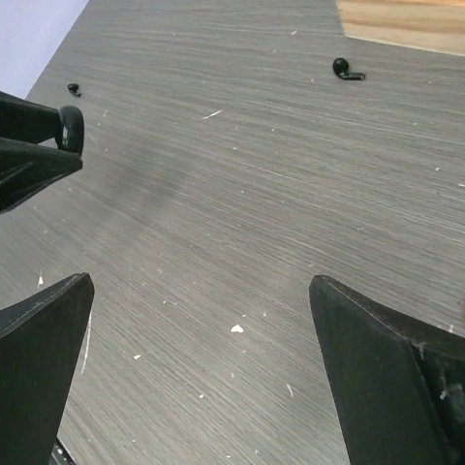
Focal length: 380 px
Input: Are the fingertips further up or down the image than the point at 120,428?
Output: up
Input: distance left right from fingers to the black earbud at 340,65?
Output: right by 12.8 cm
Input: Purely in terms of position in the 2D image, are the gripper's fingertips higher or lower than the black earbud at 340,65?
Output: lower
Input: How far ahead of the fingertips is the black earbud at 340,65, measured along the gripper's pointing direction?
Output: 26.6 cm
